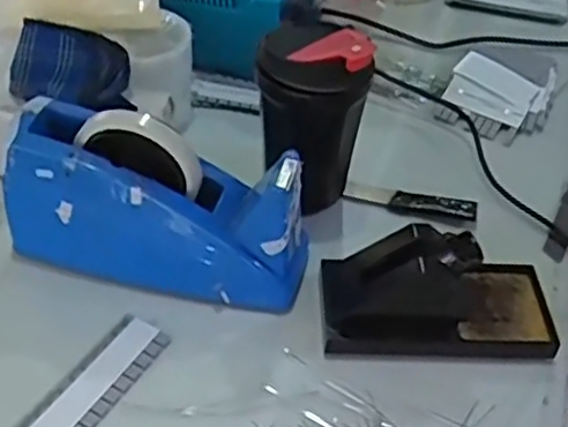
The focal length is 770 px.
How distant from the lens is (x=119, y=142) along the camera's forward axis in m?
0.512

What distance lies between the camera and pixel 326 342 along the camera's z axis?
0.530 metres

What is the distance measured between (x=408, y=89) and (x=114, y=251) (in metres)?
0.342

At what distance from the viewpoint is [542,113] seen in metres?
0.753

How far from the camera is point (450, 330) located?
53.1 centimetres

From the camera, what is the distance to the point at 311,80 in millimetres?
526

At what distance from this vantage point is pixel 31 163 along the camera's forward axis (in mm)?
516

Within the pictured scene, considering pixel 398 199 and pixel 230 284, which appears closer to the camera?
pixel 230 284

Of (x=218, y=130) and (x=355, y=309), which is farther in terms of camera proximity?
(x=218, y=130)

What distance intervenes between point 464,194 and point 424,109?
10.4cm

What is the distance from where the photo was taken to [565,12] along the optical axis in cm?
89.2

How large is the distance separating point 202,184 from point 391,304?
0.512ft

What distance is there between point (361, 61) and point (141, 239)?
0.197m

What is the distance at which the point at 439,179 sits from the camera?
2.265ft

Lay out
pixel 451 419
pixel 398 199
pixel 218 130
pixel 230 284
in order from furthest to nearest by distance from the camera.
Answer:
pixel 218 130 > pixel 398 199 > pixel 230 284 > pixel 451 419

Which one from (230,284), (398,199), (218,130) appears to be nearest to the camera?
(230,284)

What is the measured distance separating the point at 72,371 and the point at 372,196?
0.929 feet

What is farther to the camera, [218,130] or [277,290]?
[218,130]

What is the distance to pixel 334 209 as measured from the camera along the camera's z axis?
635 mm

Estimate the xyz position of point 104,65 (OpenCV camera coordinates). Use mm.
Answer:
(-139, -115, 595)

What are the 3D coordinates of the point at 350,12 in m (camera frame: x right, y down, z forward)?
(0.072, -0.219, 0.837)

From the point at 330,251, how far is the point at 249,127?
0.535 feet

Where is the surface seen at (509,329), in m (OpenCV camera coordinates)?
(0.158, 0.081, 0.539)
